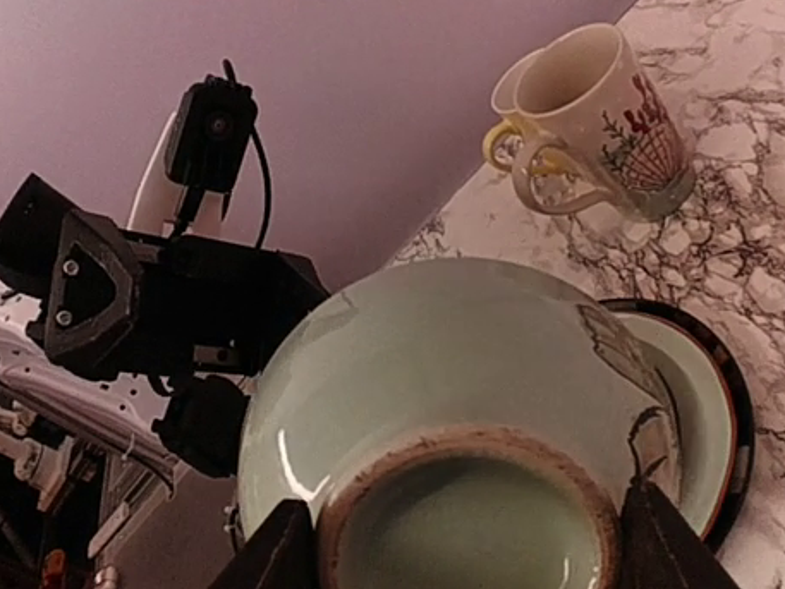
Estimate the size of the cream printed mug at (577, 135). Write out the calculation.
Physical size ≈ 14.8 cm
Edge pixels: (529, 56), (628, 218)
Size in pixels = √((628 - 529)² + (218 - 56)²) = 190 px
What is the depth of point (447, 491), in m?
0.091
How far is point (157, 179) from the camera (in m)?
0.268
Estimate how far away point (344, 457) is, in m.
0.092
